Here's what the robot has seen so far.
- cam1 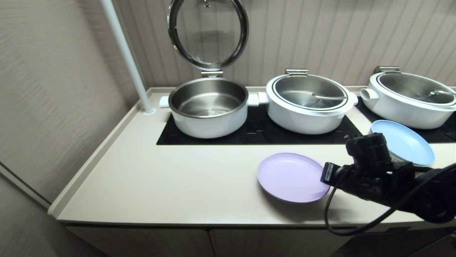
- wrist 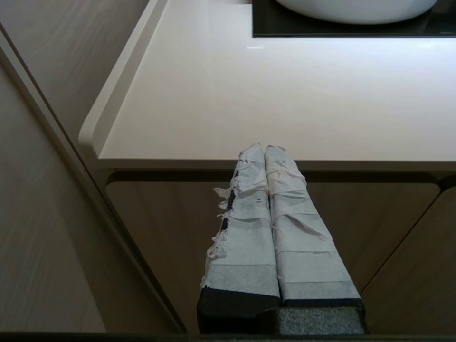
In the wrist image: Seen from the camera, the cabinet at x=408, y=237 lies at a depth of 18.0 inches.
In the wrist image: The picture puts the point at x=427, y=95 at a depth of 16.8 inches.
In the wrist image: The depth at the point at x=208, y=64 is 19.6 inches.
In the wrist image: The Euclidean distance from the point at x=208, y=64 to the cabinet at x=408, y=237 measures 16.2 inches.
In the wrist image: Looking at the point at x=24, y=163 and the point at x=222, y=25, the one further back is the point at x=222, y=25.
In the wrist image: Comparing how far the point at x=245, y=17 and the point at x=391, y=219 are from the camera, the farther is the point at x=245, y=17.
